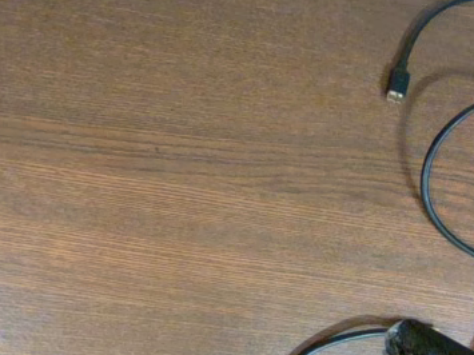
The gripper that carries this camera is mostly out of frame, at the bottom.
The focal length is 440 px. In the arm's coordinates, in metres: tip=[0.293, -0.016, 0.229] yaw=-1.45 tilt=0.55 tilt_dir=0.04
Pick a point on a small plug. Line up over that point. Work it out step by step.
Small plug: at (398, 79)
Spot straight below the gripper: (175, 260)
Error right in the picture ≈ 0.178 m
Error up in the picture ≈ 0.146 m
Picture right, in the arm's axes = (cos(yaw), sin(yaw)) = (cos(-1.45), sin(-1.45)) = (0.121, -0.993)
Picture up, in the arm's axes = (-sin(yaw), cos(yaw)) = (0.993, 0.121)
Move = error right · picture right + error up · picture up = 0.178 · (0.121, -0.993) + 0.146 · (0.993, 0.121) = (0.167, -0.159) m
New position = tip + move = (0.293, -0.016) + (0.167, -0.159) = (0.460, -0.175) m
Distance to move = √(0.167² + (-0.159)²) = 0.231 m
Lined up before the move (within 0.02 m)? 0.231 ≥ 0.02, so no
